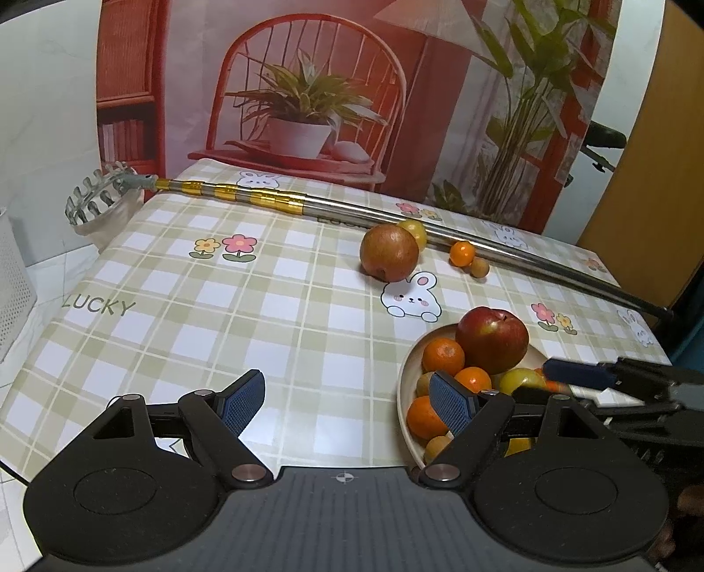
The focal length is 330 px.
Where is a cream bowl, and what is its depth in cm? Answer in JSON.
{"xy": [403, 383], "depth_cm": 24.5}
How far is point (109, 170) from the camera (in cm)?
44.1
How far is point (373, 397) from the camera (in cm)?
25.9
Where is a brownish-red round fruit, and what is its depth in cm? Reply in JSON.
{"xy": [388, 253], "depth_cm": 34.1}
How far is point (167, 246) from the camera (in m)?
0.34
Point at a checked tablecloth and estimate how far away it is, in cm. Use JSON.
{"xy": [220, 317], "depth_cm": 28.7}
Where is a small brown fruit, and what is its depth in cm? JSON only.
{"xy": [480, 267], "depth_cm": 41.1}
